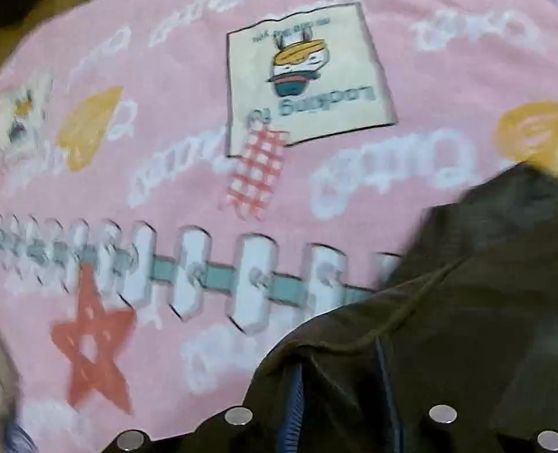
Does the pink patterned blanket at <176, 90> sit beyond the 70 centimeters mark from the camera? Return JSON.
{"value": false}
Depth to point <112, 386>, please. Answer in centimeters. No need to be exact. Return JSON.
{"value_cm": 34}
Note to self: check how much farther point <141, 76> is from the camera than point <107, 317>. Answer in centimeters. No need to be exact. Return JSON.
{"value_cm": 11}
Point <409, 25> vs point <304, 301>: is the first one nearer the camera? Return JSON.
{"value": false}
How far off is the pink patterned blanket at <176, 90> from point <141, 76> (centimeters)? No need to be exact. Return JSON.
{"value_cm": 9}
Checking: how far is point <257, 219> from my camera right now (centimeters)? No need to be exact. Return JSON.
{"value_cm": 34}
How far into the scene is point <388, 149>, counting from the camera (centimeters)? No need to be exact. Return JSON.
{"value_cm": 32}
